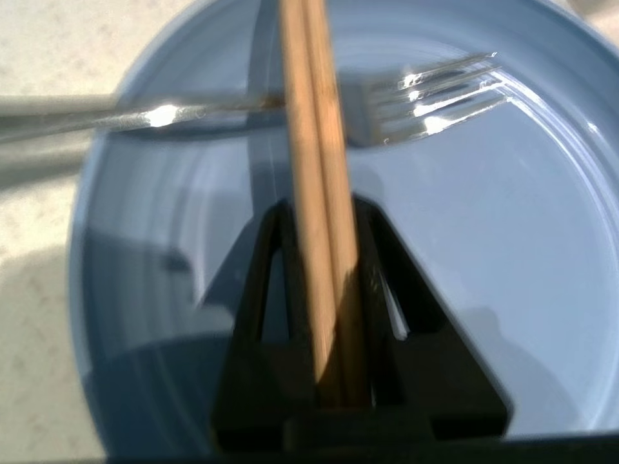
depth to the point at column 402, row 191: 149 millimetres
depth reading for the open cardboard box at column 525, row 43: not visible
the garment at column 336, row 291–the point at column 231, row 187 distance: no garment in this image
camera-to-fork at column 430, row 97 distance: 159 millimetres
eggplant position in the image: no eggplant in this image
est. distance the point at column 616, row 142 to the point at column 194, row 88: 157 millimetres
